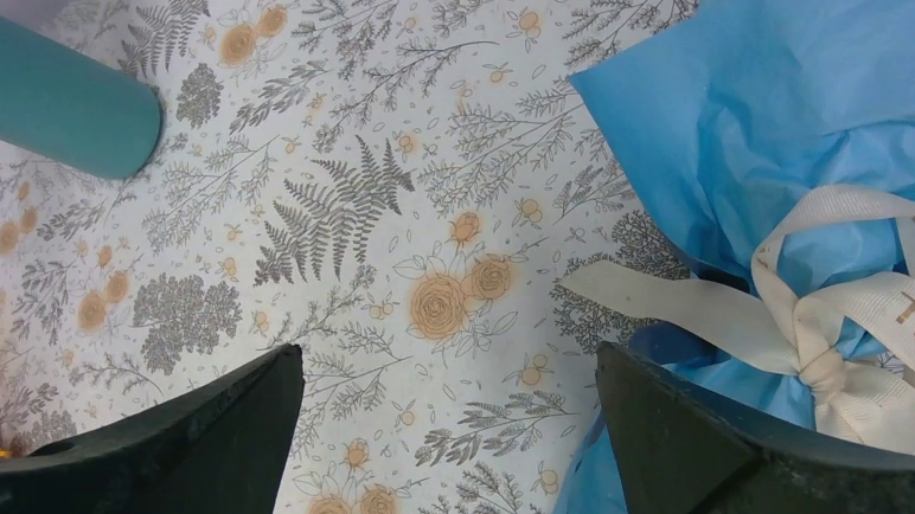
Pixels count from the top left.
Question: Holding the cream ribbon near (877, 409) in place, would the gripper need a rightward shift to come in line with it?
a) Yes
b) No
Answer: a

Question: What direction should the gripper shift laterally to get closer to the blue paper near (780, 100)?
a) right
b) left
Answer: a

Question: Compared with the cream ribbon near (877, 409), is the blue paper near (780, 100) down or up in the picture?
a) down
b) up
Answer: b

